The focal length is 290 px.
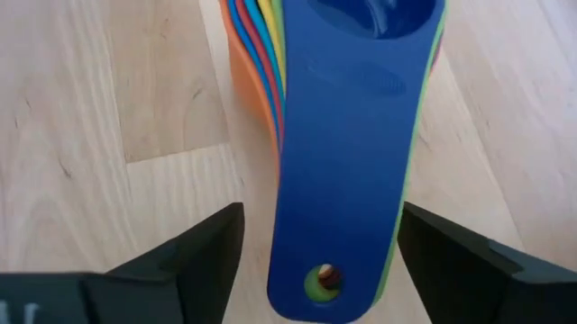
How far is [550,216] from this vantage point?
0.537ft

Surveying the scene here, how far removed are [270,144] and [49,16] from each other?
0.402ft

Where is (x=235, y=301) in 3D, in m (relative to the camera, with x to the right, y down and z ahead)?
(-0.023, 0.058, 0.123)

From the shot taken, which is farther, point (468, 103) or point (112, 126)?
point (468, 103)

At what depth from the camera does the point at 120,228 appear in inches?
4.78

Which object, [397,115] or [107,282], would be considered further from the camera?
[397,115]

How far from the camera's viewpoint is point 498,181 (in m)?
0.16

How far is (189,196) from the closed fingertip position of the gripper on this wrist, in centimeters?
5.9

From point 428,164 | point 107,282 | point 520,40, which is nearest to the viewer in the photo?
point 107,282

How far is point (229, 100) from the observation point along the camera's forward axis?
0.477 ft

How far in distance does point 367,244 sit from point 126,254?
9.9 cm

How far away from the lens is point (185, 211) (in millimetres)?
128

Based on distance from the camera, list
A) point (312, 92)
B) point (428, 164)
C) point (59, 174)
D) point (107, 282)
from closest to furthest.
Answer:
point (107, 282) < point (312, 92) < point (59, 174) < point (428, 164)

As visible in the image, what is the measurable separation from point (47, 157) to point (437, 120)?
194mm

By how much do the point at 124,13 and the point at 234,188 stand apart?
0.11 m

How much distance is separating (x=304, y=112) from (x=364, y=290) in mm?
51

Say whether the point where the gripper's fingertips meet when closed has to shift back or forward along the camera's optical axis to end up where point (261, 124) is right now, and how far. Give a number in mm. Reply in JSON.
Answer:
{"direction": "forward", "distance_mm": 36}

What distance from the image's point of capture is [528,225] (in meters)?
0.16

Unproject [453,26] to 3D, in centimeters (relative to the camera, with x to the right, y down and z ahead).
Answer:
(10.7, -8.9, 18.8)

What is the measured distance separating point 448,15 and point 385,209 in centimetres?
17.7

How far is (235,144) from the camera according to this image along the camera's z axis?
0.460 ft

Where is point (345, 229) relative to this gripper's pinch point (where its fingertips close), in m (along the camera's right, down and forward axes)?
(0.004, -0.001, -0.034)

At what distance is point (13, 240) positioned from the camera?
0.11 m

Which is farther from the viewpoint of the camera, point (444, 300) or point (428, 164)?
point (428, 164)

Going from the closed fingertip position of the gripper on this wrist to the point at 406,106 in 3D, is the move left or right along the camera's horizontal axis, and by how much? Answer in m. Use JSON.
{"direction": "right", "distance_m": 0.019}

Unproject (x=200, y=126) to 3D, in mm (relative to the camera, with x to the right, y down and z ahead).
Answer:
(-43, -18, 139)

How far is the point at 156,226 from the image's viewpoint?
0.12m
